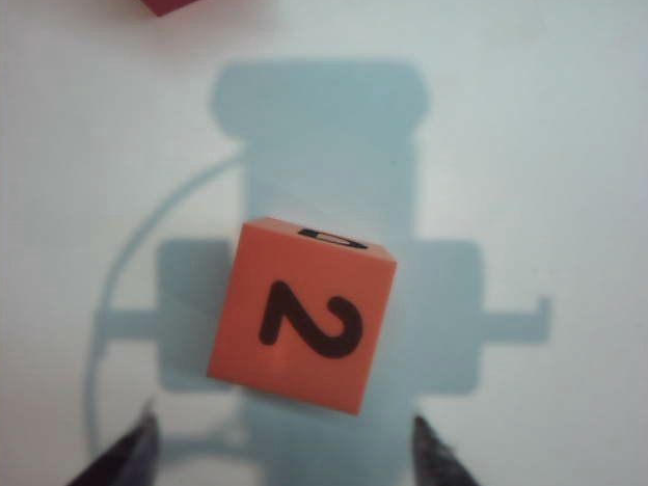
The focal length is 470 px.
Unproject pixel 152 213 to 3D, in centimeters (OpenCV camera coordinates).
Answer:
(-7.2, -1.2, 19.9)

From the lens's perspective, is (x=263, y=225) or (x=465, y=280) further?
(x=465, y=280)

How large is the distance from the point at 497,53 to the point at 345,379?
14.0 centimetres

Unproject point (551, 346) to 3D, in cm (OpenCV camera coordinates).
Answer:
(9.6, 4.3, 19.8)

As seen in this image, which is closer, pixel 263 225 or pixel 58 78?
pixel 263 225

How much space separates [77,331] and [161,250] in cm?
5.1

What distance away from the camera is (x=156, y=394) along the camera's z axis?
0.674 ft

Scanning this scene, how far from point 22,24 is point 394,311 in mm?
194

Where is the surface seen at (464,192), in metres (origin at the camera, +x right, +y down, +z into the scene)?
(0.058, -0.021, 0.194)

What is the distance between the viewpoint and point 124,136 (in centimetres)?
19.7

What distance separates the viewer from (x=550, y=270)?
0.195 meters

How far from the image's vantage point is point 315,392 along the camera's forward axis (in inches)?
5.94

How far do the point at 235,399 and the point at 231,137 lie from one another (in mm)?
111

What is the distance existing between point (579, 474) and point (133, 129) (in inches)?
9.40

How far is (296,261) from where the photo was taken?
0.484 feet

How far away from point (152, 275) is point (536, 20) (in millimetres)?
188

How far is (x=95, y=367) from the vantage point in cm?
20.5

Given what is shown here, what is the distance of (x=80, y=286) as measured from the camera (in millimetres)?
202

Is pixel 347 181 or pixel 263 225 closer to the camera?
pixel 263 225

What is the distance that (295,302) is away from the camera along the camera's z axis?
0.488 feet

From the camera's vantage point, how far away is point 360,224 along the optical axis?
0.644 feet
